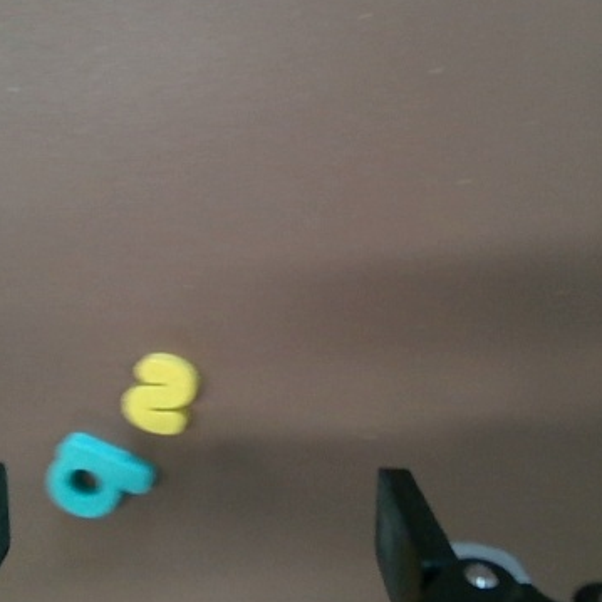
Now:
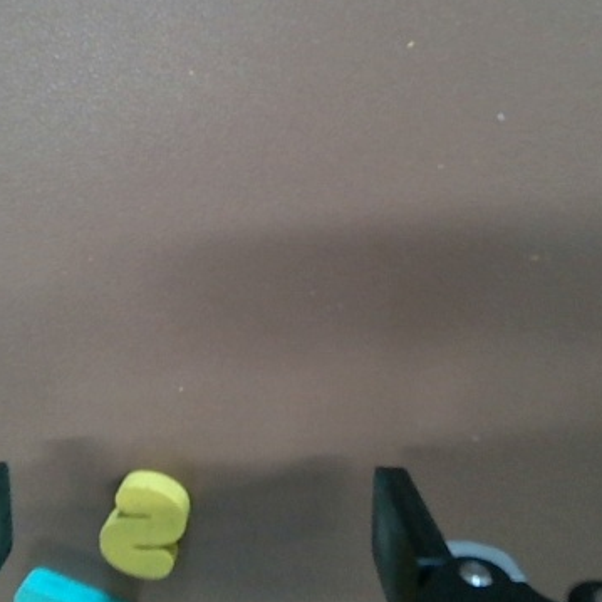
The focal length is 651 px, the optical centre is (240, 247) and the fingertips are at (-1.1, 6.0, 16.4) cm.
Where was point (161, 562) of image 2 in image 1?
[174, 420]
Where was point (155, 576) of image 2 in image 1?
[168, 432]
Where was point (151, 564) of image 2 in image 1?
[164, 422]
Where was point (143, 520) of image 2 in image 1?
[156, 387]
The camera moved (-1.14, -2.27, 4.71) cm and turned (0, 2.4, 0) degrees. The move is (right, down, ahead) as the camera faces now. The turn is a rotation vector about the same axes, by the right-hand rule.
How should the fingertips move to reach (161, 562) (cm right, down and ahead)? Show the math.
Match in image 1: (174, 420)
Lens distortion: small
Corrected for the turn = (174, 420) rotated by (0, -2.4, 0) degrees = (146, 421)
Shift in y = 421 - 562 = -141 px
Pixels from centre = 421 - 247 = 174 px
Depth = (focal length × move down - pixels from centre × move ahead) / shift = (651 × (-2.27) - 174 × 4.71) / (-141) = (-1477.77 - 819.54) / (-141) = -2297.31 / (-141) = 16.3 cm
Right of the camera = (x - centre x) × depth / focal length = (161 - 240) × 16.3 / 651 = -2.0 cm
Down from the camera = (y - centre y) × depth / focal length = (562 - 247) × 16.3 / 651 = 7.9 cm
Offset = (right, down, depth) - fingertips = (-2.0, 7.9, 16.3) - (-1.1, 6.0, 16.4) = (-0.9, 1.9, -0.1) cm
If I closed now, would that point be between the fingertips? no
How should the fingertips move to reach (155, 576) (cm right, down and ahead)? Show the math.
Match in image 1: (168, 432)
Lens distortion: small
Corrected for the turn = (168, 432) rotated by (0, -2.4, 0) degrees = (140, 433)
Shift in y = 433 - 576 = -143 px
Pixels from centre = 433 - 247 = 186 px
Depth = (focal length × move down - pixels from centre × move ahead) / shift = (651 × (-2.27) - 186 × 4.71) / (-143) = (-1477.77 - 876.06) / (-143) = -2353.83 / (-143) = 16.5 cm
Right of the camera = (x - centre x) × depth / focal length = (155 - 240) × 16.5 / 651 = -2.2 cm
Down from the camera = (y - centre y) × depth / focal length = (576 - 247) × 16.5 / 651 = 8.3 cm
Offset = (right, down, depth) - fingertips = (-2.2, 8.3, 16.5) - (-1.1, 6.0, 16.4) = (-1.1, 2.3, 0.1) cm
If I closed now, would that point be between the fingertips? no
